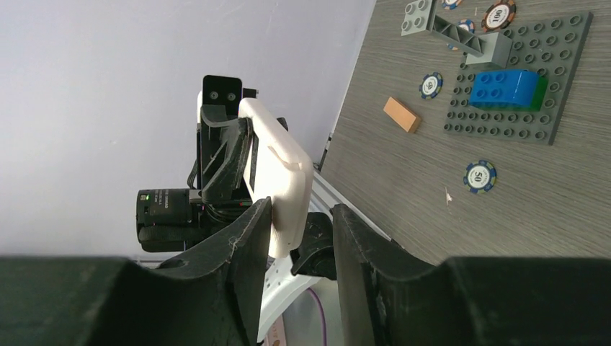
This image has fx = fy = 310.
[request] How far does the hand have to reach forward to get level with the blue brick @ (506, 86) (mm)?
[reply] 181 mm
[request] Estimate how far the blue brick @ (506, 86) sits to the left or right of the gripper tips. Answer in mm.
[reply] Right by 200 mm
